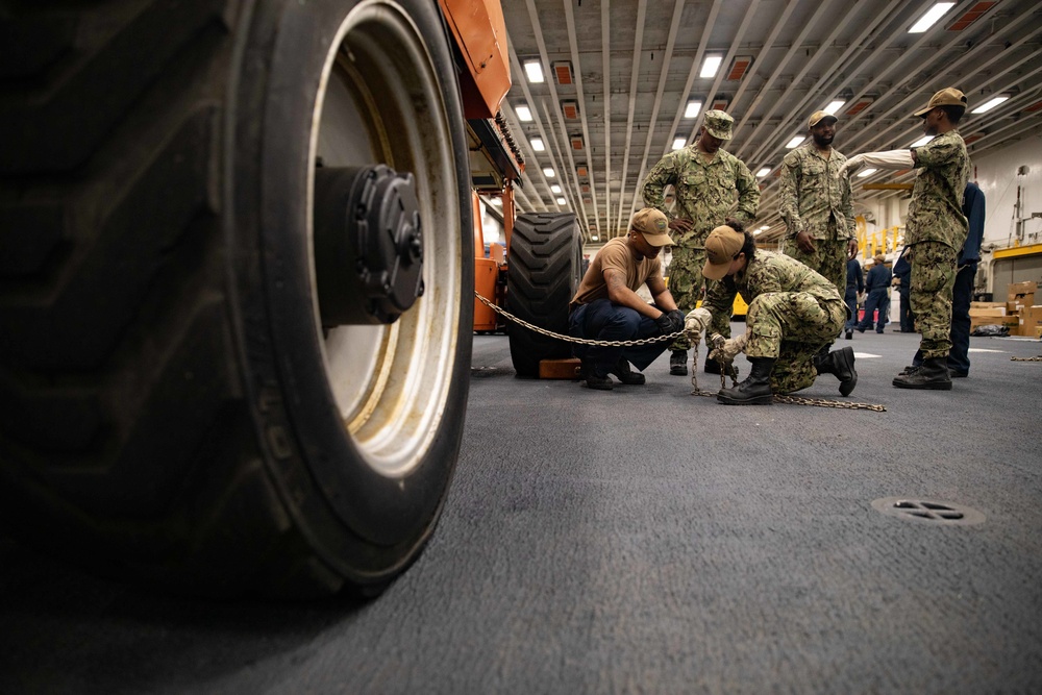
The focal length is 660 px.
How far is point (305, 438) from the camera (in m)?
1.228
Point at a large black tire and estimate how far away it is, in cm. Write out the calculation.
Position in the image: (542, 286)
Edge pixels: (531, 375), (550, 213)
Size in pixels = √((550 − 531)² + (375 − 213)²) = 163 px
True size ≈ 99.2 cm
Distance from the camera = focal length × true size / size in pixels = 660 × 99.2 / 163 = 401.7 cm
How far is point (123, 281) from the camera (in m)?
1.159
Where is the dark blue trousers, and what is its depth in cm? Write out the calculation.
Position in the image: (959, 321)
Edge pixels: (950, 369), (969, 263)
Size in pixels = √((969 − 950)² + (369 − 263)²) = 108 px
True size ≈ 71.9 cm
Distance from the camera = focal length × true size / size in pixels = 660 × 71.9 / 108 = 439.4 cm
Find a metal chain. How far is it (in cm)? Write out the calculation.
Position in the image: (695, 365)
Edge pixels: (474, 294), (883, 411)
Size in pixels = √((883 − 474)² + (411 − 294)²) = 425 px
True size ≈ 209.5 cm
Distance from the camera = focal length × true size / size in pixels = 660 × 209.5 / 425 = 325.3 cm
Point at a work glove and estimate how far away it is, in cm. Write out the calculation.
Position in the image: (881, 160)
Edge pixels: (840, 167), (914, 160)
Size in pixels = √((914 − 840)² + (167 − 160)²) = 74 px
True size ≈ 44.5 cm
Distance from the camera = focal length × true size / size in pixels = 660 × 44.5 / 74 = 396.9 cm
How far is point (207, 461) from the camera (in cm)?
118.6
